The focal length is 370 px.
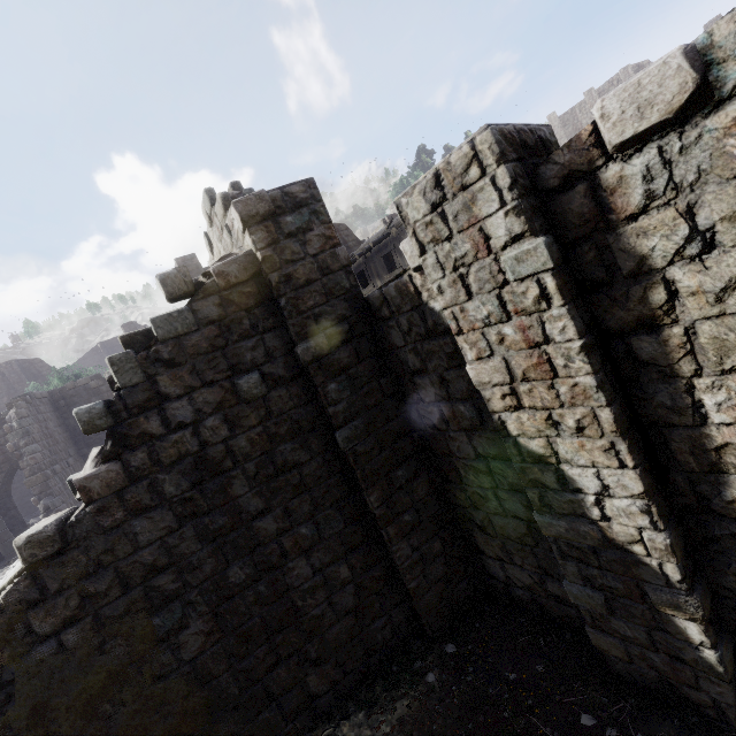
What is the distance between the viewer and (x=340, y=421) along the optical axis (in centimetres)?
567

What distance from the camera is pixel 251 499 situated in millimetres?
5406

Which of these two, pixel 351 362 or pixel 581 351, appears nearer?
pixel 581 351

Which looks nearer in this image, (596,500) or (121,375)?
(596,500)

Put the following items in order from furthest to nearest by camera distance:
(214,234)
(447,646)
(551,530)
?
(214,234)
(447,646)
(551,530)

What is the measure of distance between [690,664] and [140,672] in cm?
637

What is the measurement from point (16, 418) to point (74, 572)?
55.2 feet

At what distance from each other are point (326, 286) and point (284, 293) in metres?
0.65

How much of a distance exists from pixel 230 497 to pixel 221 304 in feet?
9.20

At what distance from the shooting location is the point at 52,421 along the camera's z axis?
1883cm

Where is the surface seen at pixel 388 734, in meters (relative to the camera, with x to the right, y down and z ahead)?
(0.27, 4.98, 5.01)

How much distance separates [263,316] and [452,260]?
3.04 meters

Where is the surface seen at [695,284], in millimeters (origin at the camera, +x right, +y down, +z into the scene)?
(2547, -649, 2865)

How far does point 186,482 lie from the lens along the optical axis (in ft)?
16.8

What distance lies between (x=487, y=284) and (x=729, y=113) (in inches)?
75.8

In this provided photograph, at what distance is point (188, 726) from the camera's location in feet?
15.9

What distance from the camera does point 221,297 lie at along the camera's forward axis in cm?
539

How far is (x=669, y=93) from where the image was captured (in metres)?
2.51

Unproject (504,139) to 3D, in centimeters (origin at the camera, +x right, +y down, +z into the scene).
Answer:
(118, -197, 318)

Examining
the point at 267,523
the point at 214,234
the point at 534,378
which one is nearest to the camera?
the point at 534,378

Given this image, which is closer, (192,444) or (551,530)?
(551,530)

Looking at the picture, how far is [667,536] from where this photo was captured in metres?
3.41

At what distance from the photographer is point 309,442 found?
227 inches
